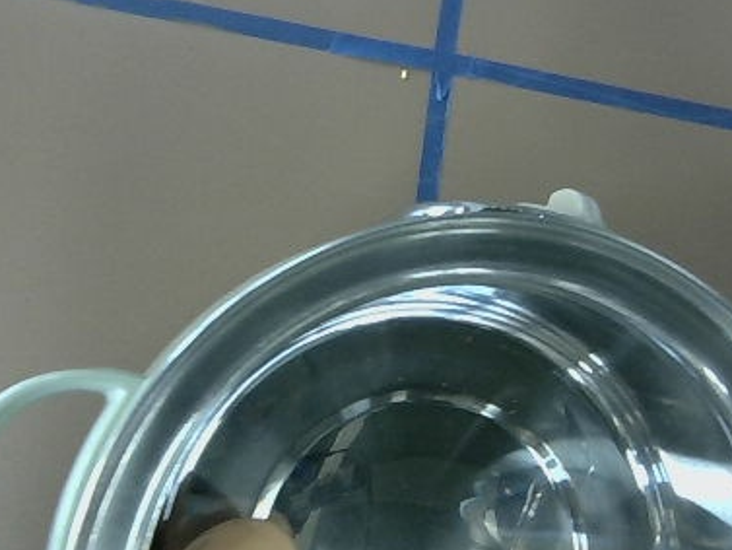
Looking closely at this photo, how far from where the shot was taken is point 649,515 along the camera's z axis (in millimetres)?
336

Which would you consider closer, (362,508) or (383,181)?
(362,508)

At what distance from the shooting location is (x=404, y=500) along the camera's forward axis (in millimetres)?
347

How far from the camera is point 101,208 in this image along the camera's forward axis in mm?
370

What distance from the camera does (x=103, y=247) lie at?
368 mm

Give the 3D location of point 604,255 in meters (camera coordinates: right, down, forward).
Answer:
(0.072, -0.006, 0.271)

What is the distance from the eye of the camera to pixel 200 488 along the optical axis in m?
0.311

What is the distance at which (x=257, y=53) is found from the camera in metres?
0.388

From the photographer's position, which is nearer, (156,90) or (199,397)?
(199,397)

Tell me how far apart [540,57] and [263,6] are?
0.127 metres

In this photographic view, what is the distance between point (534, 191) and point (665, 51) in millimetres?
96

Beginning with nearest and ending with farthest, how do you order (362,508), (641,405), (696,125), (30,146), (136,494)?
(136,494) < (641,405) < (362,508) < (30,146) < (696,125)

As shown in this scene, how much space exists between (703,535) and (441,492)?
0.320ft

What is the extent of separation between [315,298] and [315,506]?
0.383 ft

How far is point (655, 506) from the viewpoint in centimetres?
33.4

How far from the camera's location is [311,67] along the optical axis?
0.392 meters

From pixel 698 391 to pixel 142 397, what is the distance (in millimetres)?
177

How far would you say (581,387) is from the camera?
0.337 metres

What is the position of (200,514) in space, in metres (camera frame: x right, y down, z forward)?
(-0.056, 0.082, 0.306)

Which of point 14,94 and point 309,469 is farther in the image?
point 14,94

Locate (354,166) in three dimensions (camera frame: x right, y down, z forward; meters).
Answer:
(-0.005, -0.047, 0.391)

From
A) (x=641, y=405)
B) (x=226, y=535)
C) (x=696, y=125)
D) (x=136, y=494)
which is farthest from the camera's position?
(x=696, y=125)

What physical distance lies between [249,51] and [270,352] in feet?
0.577
